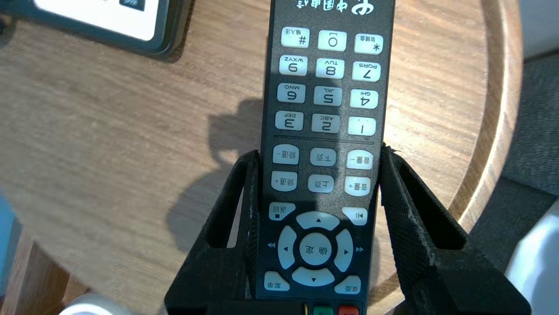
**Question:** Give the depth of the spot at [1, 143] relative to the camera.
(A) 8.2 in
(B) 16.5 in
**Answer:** (A)

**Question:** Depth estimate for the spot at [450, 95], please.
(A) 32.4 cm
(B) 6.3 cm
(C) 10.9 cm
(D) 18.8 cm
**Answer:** (D)

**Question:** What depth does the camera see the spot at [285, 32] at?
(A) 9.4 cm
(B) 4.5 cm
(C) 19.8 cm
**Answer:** (A)

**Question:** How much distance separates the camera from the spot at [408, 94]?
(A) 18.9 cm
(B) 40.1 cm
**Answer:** (A)

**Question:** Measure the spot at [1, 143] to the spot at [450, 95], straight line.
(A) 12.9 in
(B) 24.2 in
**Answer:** (A)

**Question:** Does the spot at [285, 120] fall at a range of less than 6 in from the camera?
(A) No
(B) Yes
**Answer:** (B)

